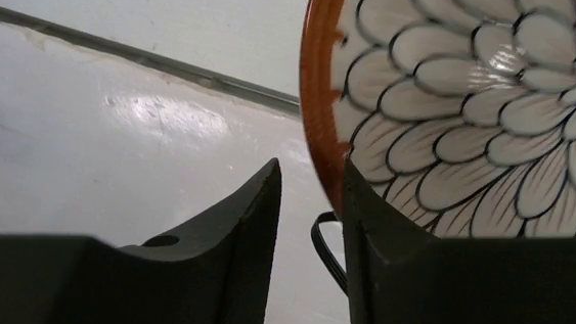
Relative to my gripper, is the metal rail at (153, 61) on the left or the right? left
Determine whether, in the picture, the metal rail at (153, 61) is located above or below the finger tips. above
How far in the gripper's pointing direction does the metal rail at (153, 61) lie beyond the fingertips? 13.0 cm
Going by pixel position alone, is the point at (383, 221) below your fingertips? yes
